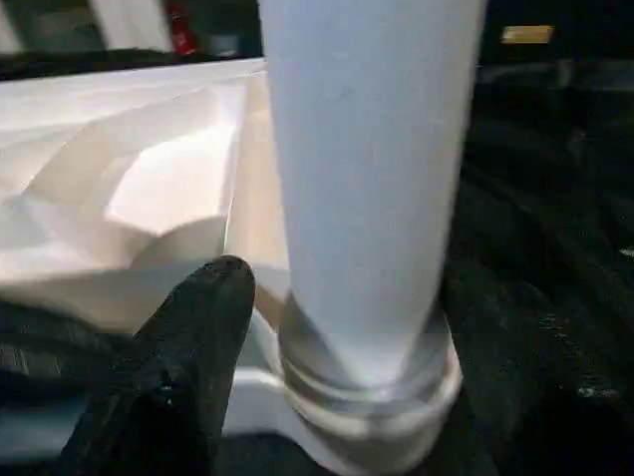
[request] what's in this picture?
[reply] a blurry close-up of a white tube standing in a round white holder between dark gripper fingers, with a white molded plastic piece behind it.
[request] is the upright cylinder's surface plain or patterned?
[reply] plain and smooth
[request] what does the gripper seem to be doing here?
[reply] placing or removing a white tube
[request] In this picture, how far from the camera is pixel (365, 343)?
[reply] 93 mm
[request] How much distance lies between pixel (375, 325) and the tube @ (366, 178), point to point?
[reply] 36 mm
